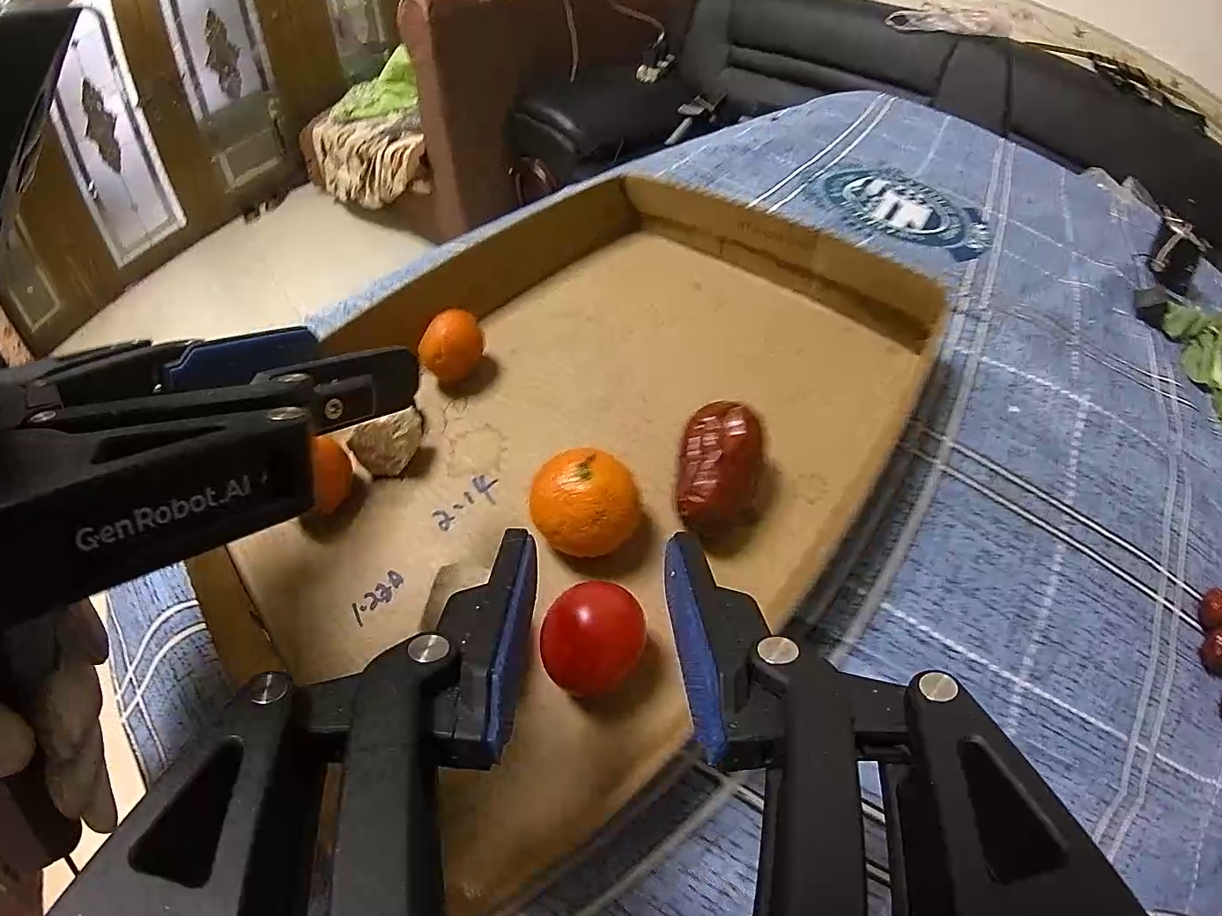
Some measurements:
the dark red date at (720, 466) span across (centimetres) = 3
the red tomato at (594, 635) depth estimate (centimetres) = 12
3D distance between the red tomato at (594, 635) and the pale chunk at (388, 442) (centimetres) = 11
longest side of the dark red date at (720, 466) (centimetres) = 4
